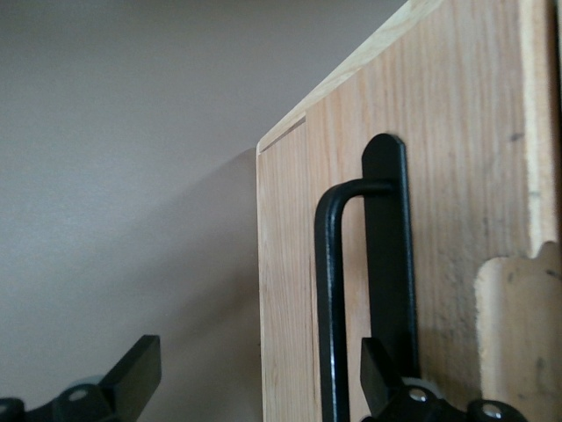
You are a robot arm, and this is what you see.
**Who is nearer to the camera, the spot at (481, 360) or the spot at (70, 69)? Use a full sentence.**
Measured from the camera, the closer of the spot at (481, 360) and the spot at (70, 69) is the spot at (481, 360).

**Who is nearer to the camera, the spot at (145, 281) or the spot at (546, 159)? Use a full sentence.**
Measured from the camera, the closer of the spot at (145, 281) and the spot at (546, 159) is the spot at (546, 159).

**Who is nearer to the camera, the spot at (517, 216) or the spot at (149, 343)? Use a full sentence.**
Measured from the camera, the closer of the spot at (517, 216) and the spot at (149, 343) is the spot at (517, 216).

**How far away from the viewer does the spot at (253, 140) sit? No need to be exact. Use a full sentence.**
In camera coordinates, the spot at (253, 140) has a depth of 39 centimeters.

